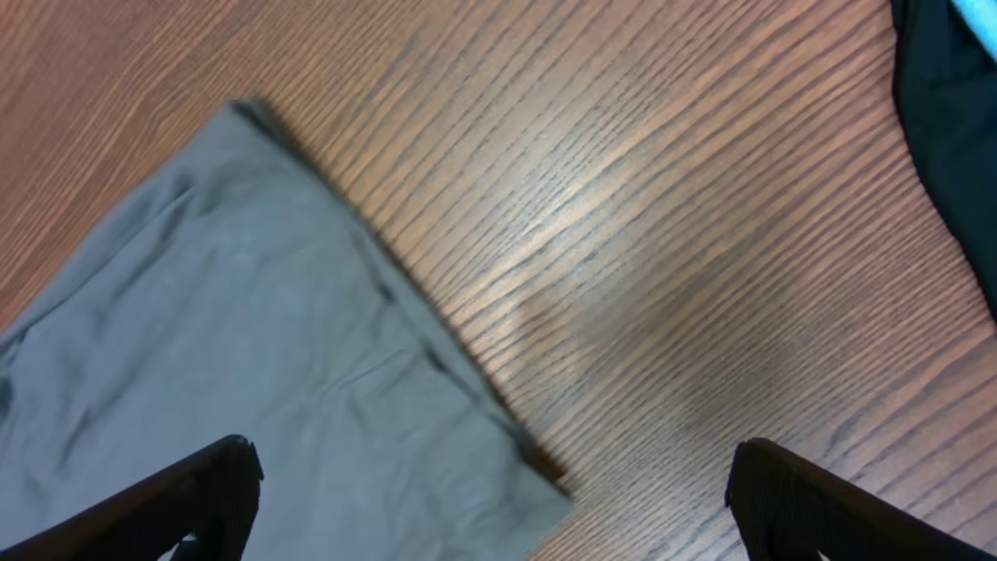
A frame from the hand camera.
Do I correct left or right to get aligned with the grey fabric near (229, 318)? Left
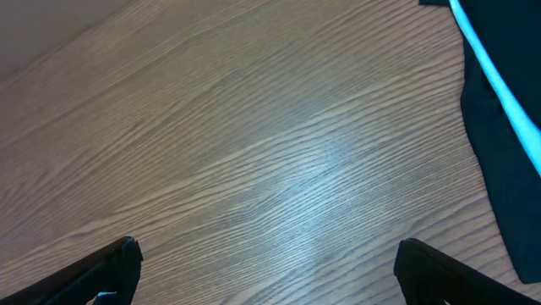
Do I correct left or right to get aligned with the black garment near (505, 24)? Right
